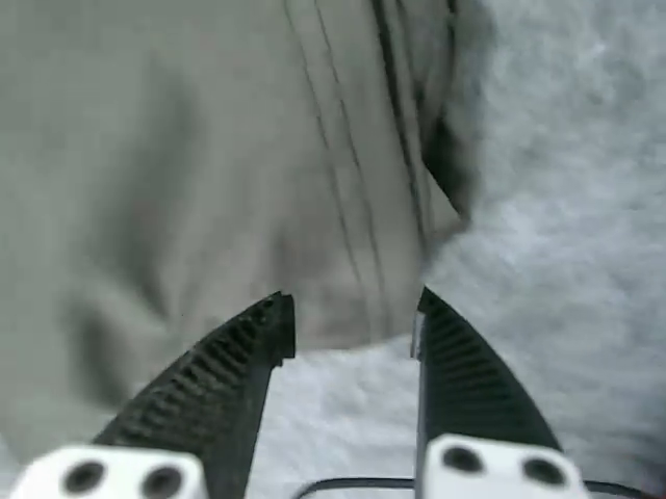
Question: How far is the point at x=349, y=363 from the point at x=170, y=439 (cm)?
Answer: 11 centimetres

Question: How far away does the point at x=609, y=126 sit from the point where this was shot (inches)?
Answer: 5 inches

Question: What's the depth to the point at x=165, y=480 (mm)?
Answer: 74 millimetres

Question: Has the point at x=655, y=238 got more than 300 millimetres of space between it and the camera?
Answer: No

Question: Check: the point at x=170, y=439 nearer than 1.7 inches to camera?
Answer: No

